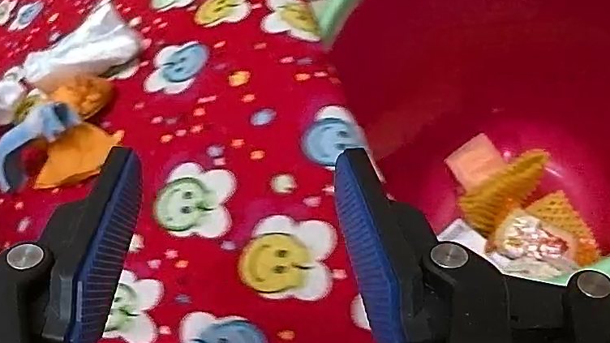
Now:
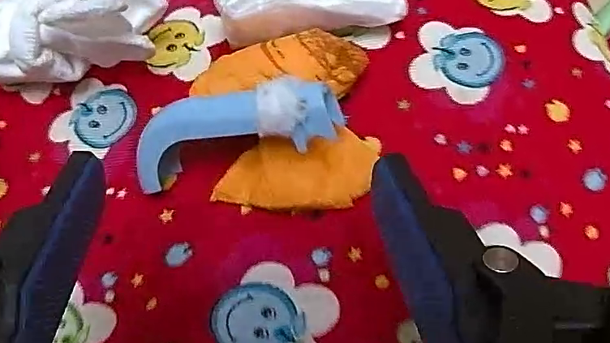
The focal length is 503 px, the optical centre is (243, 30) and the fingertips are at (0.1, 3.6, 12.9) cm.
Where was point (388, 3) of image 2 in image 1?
[127, 45]
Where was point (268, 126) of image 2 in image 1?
[32, 131]
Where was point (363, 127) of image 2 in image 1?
[113, 126]
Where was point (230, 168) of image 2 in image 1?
[42, 168]
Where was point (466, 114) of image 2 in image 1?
[176, 99]
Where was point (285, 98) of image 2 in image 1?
[36, 114]
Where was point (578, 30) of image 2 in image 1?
[269, 14]
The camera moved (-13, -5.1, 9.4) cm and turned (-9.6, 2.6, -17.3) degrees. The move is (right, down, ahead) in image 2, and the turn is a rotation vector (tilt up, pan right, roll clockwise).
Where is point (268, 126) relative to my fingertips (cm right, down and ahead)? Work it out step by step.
Match in image 1: (32, 131)
Lens distortion: too large to triangulate
Depth ≈ 14.2 cm
Right of the camera = (x − centre x) × depth / focal length = (268 − 243) × 14.2 / 503 = 0.7 cm
Down from the camera = (y − centre y) × depth / focal length = (126 − 30) × 14.2 / 503 = 2.7 cm
Offset = (right, down, depth) − fingertips = (0.7, 2.7, 14.2) − (0.1, 3.6, 12.9) = (0.6, -0.9, 1.3) cm
Would the fingertips close on that exact spot? maybe
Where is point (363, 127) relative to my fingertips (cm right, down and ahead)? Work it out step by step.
Match in image 1: (113, 126)
Lens distortion: small
With the camera's turn undone = (113, 126) rotated by (9.6, -2.6, 17.3) degrees = (80, -4)
Shift in x = 80 − 363 = -283 px
Pixels from centre = 80 − 243 = -163 px
Depth = (focal length × move right − pixels from centre × move ahead) / shift = (503 × (-13) − (-163) × 9.4) / (-283) = (-6539 − (-1532.2)) / (-283) = -5006.8 / (-283) = 17.7 cm
Right of the camera ≈ 4.4 cm
Down from the camera ≈ 3.5 cm
Offset = (right, down, depth) − fingertips = (4.4, 3.5, 17.7) − (0.1, 3.6, 12.9) = (4.3, -0.1, 4.8) cm
Would the fingertips close on that exact spot? no
